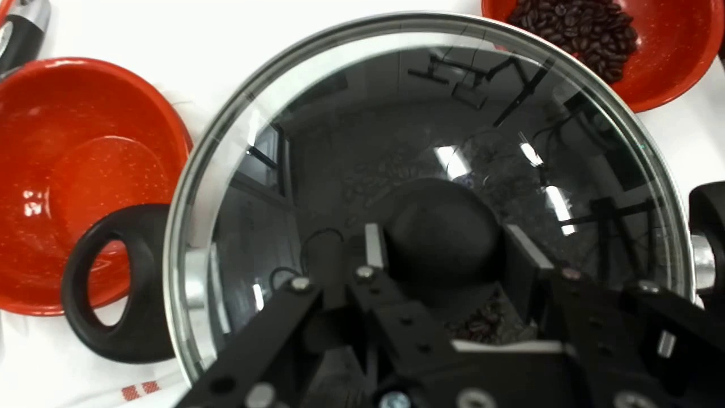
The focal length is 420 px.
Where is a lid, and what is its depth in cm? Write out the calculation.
Pixel: (419, 109)
Edges: (171, 213), (656, 151)
Apparent size = sqrt((656 - 171)^2 + (213 - 151)^2) = 489 px
Real size: about 24.3 cm
Depth = focal length * real size / apparent size = 420 * 24.3 / 489 = 20.9 cm
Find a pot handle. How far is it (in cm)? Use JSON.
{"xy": [129, 341], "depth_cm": 22.8}
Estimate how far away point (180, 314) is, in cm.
19.6
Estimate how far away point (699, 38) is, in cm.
29.5
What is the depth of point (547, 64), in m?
0.223
